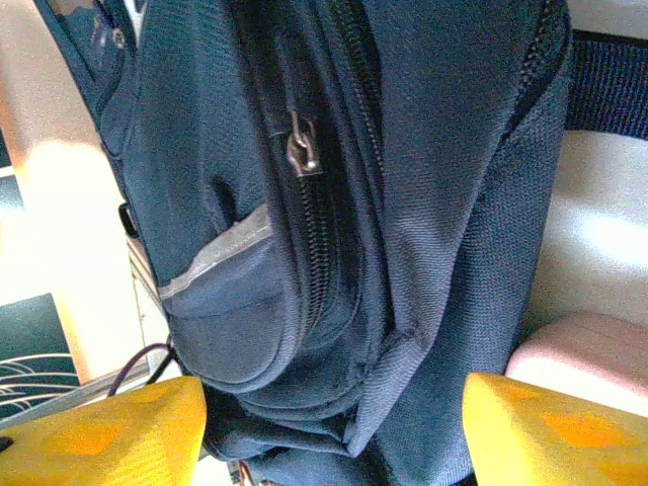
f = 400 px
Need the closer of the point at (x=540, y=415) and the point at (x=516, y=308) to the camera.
the point at (x=540, y=415)
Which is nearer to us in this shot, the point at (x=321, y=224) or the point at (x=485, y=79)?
the point at (x=485, y=79)
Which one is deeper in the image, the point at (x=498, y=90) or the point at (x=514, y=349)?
the point at (x=514, y=349)
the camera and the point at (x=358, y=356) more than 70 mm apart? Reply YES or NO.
YES
